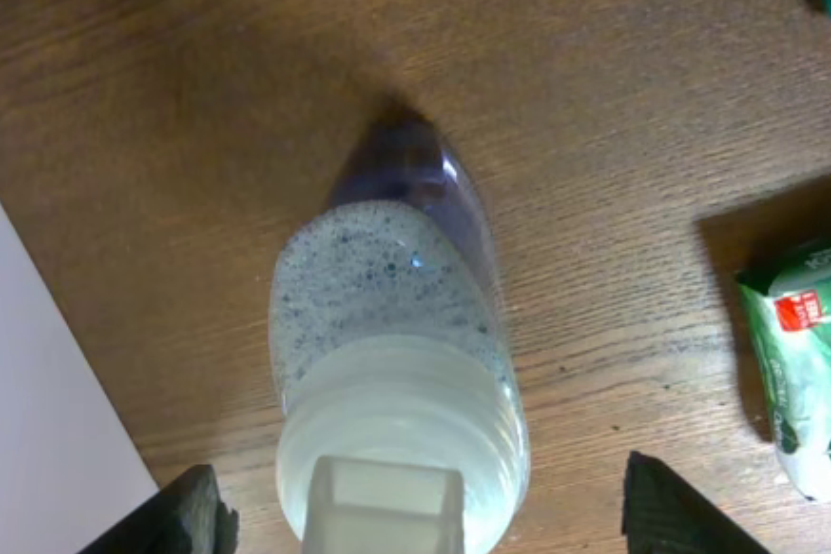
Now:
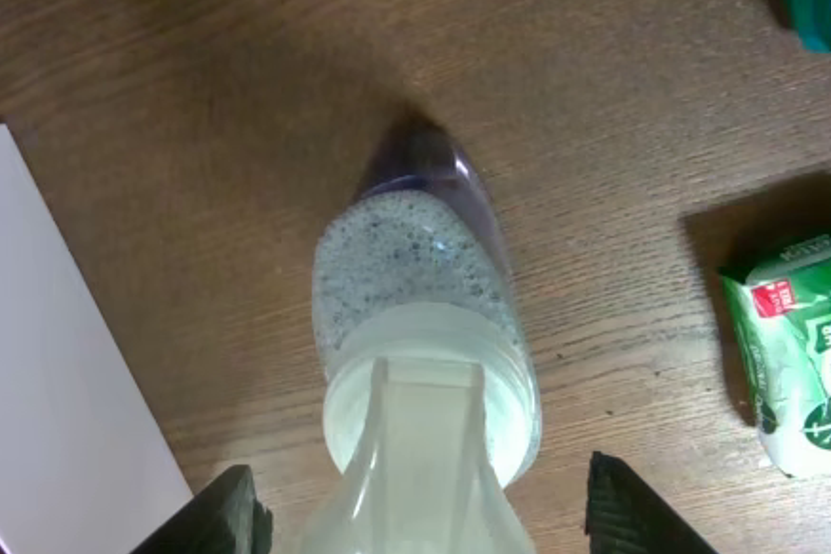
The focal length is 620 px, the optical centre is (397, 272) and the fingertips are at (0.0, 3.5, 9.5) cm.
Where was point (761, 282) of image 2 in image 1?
[785, 293]
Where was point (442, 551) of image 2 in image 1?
out of view
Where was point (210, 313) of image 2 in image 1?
[185, 323]
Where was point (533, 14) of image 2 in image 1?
out of view
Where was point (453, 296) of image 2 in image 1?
[433, 326]
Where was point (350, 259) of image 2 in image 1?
[315, 279]
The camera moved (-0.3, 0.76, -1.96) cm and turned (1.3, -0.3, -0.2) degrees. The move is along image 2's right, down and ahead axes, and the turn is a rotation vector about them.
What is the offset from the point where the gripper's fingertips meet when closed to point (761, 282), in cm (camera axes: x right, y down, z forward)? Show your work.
In image 1: (785, 293)
Lens distortion: small
With the camera's turn undone = (785, 293) rotated by (-1.3, 0.3, 0.2) degrees = (790, 309)
Disparity in x = 790 - 761 = 29 px
Pixels from centre = 790 - 397 = 393 px
Depth = (focal length * move right - pixels from centre * move ahead) / disparity = (620 * (-0.3) - 393 * (-1.96)) / 29 = (-186 - (-770.28)) / 29 = 584.28 / 29 = 20.1 cm
Right of the camera = (x - centre x) * depth / focal length = (761 - 397) * 20.1 / 620 = 11.8 cm
Down from the camera = (y - centre y) * depth / focal length = (282 - 272) * 20.1 / 620 = 0.3 cm
Offset = (right, down, depth) - fingertips = (11.8, 0.3, 20.1) - (0.0, 3.5, 9.5) = (11.8, -3.2, 10.6) cm
Would the fingertips close on that exact spot? no
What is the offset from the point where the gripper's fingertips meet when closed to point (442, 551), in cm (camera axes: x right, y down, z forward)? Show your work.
In image 1: out of view, so can't triangulate
Estimated depth: about 8.5 cm
Right of the camera = (x - centre x) * depth / focal length = (442 - 397) * 8.5 / 620 = 0.6 cm
Down from the camera = (y - centre y) * depth / focal length = (551 - 272) * 8.5 / 620 = 3.8 cm
Offset = (right, down, depth) - fingertips = (0.6, 3.8, 8.5) - (0.0, 3.5, 9.5) = (0.6, 0.3, -1.0) cm
Would the fingertips close on that exact spot? yes
